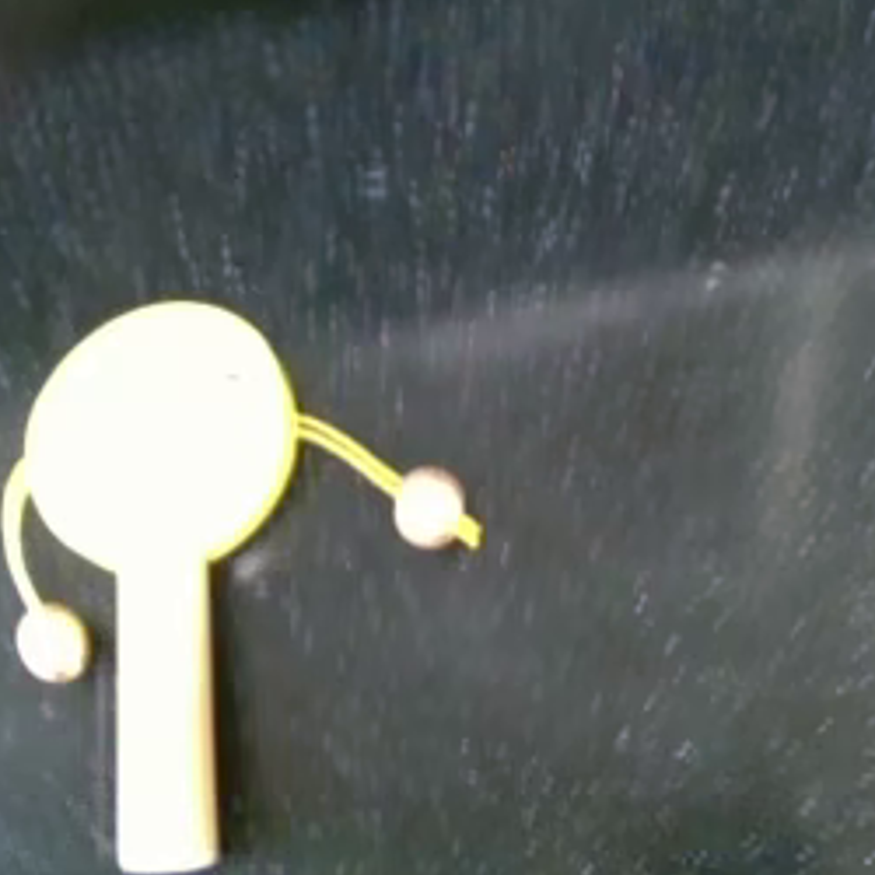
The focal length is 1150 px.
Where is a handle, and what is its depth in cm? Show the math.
Location: (169, 775)
Edges: (168, 554), (168, 873)
Size in the image = 873 - 554 = 319 px
Real size ≈ 5.0 cm
Distance = focal length · real size / size in the image = 1150 · 5.0 / 319 = 18.0 cm
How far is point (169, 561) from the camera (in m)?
0.189
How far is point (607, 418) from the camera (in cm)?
20.1
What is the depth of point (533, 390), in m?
0.205
